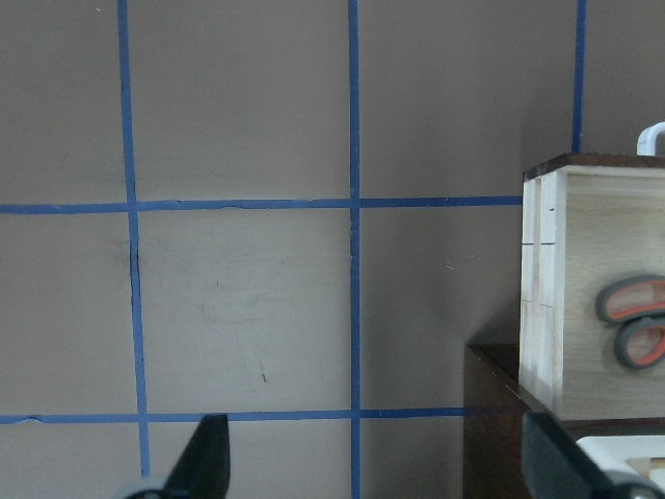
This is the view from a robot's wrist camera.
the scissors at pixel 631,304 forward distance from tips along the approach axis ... 25.6 cm
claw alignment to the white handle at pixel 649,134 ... 24.0 cm right and 12.7 cm up
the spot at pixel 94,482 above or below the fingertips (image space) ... below
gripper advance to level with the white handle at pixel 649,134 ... 23.7 cm
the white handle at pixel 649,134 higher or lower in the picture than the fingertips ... higher
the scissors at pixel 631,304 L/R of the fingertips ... right
